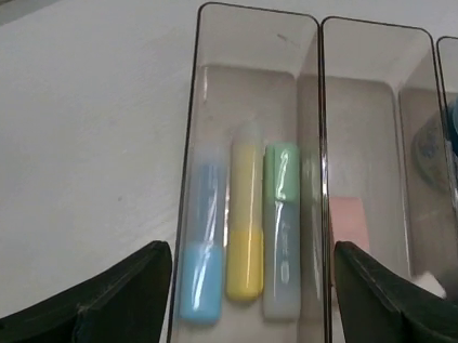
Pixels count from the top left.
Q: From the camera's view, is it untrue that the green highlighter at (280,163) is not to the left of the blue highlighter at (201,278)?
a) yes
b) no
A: b) no
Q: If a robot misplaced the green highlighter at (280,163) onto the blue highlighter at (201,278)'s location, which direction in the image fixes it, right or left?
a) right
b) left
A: a) right
